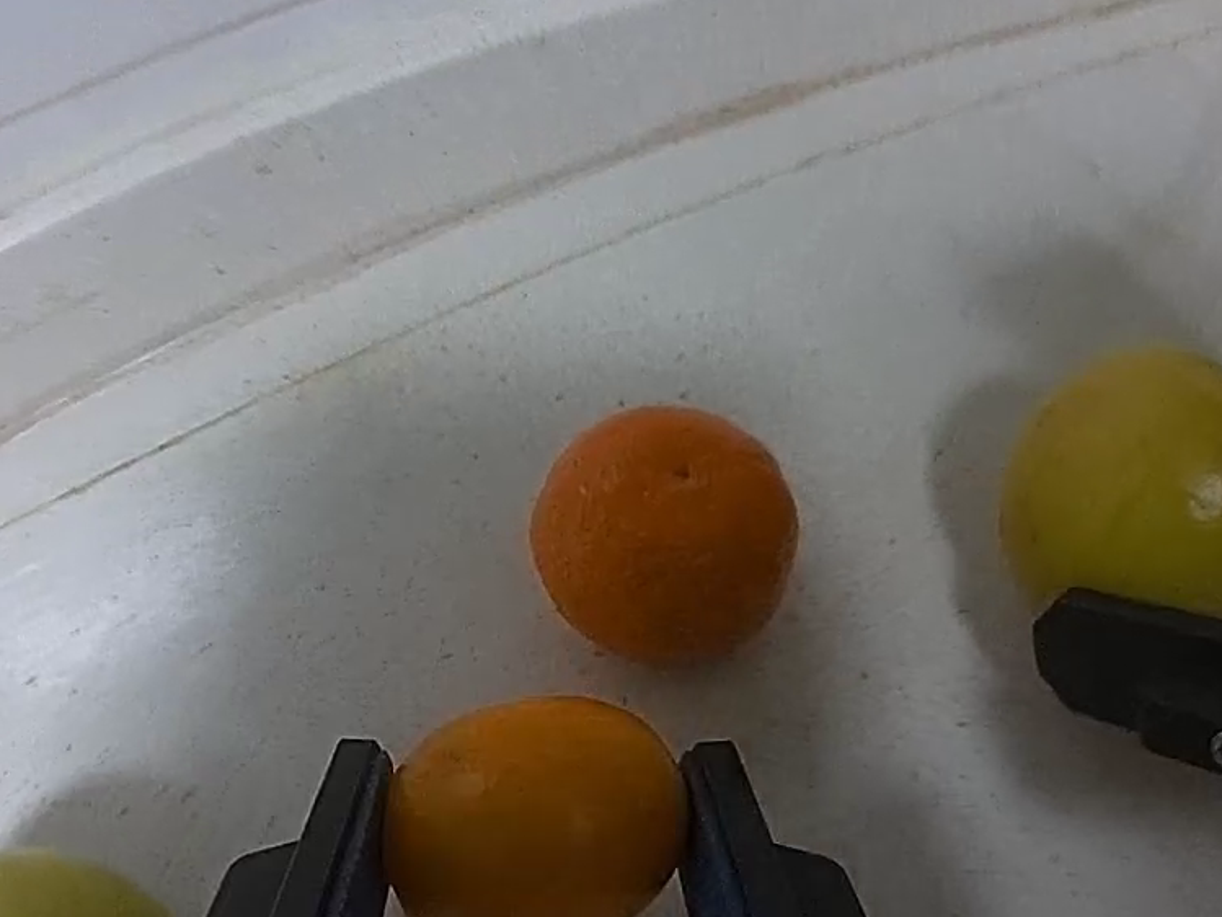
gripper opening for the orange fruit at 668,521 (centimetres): 3.8
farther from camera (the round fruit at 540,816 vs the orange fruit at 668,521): orange fruit
